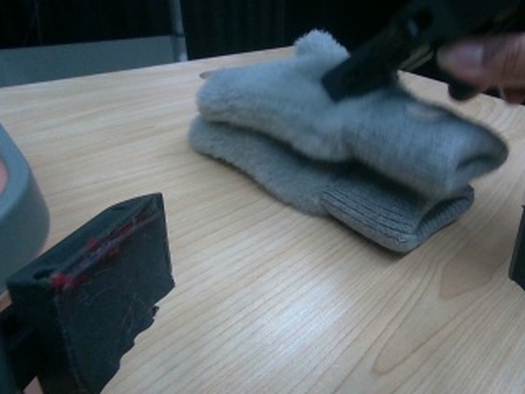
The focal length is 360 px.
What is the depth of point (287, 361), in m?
0.147
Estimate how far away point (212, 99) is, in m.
0.255
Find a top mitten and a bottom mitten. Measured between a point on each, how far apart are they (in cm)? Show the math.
Top mitten: at (369, 123), depth ~ 19.6 cm
Bottom mitten: at (304, 176), depth ~ 23.6 cm
Difference across the image ~ 4.5 cm
Depth difference = 23.6 - 19.6 = 4.0 cm
Total distance = sqrt(difference across the image**2 + depth difference**2) = sqrt(4.5**2 + 4.0**2) = 6.0 cm
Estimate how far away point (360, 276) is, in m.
0.191
